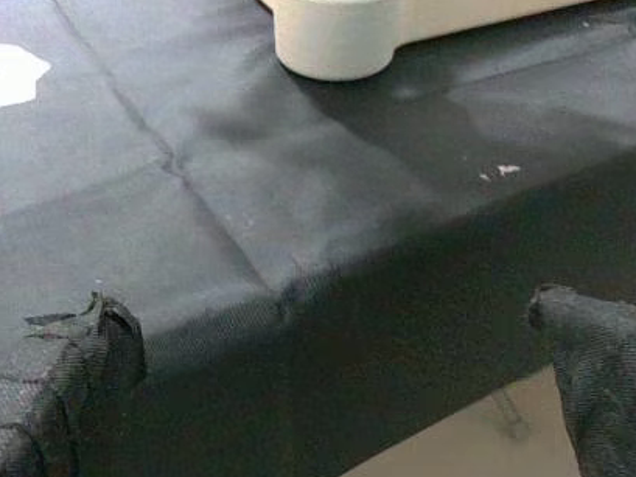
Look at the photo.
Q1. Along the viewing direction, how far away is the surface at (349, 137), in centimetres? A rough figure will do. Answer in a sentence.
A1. It's 26 cm away.

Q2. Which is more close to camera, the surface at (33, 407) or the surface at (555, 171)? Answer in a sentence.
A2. That would be the surface at (33, 407).

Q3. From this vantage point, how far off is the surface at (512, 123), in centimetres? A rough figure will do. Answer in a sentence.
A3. That's 27 cm.

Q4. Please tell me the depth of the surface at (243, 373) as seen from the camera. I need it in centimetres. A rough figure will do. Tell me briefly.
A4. Roughly 20 cm from the viewpoint.

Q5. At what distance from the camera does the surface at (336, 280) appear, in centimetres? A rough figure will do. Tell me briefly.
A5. Maybe 20 cm.

